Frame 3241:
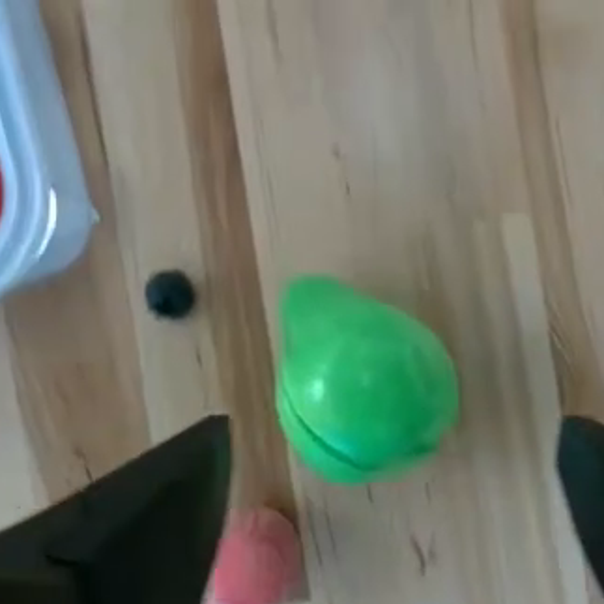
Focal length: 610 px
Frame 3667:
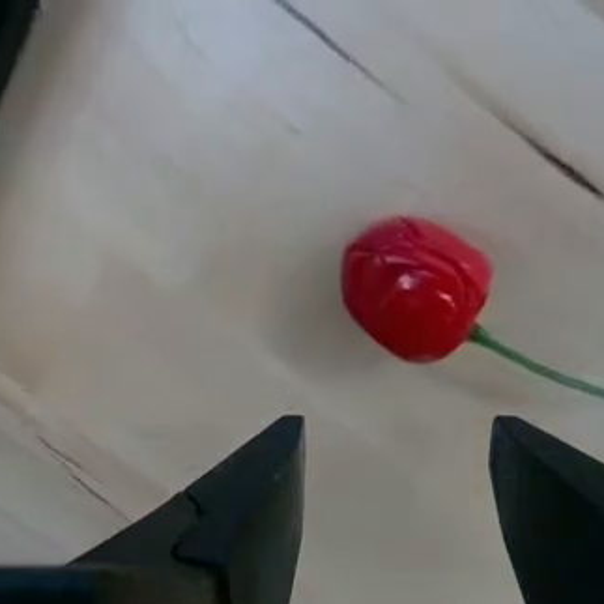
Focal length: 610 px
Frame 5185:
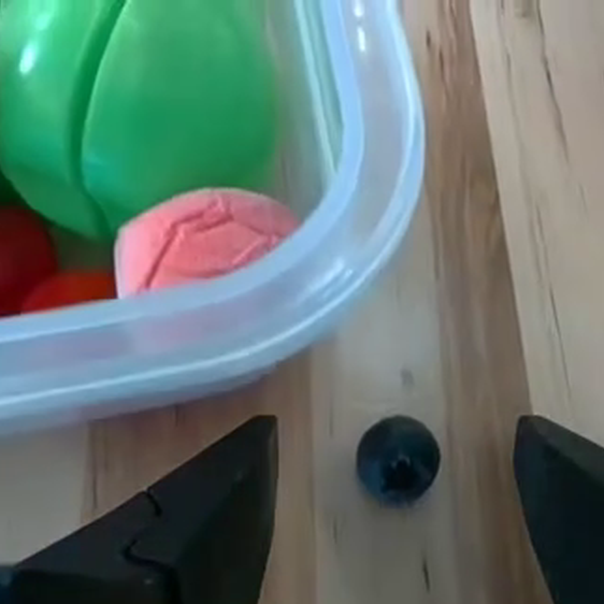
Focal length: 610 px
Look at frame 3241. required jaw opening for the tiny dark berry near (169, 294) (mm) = 15
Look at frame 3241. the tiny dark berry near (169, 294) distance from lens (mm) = 190
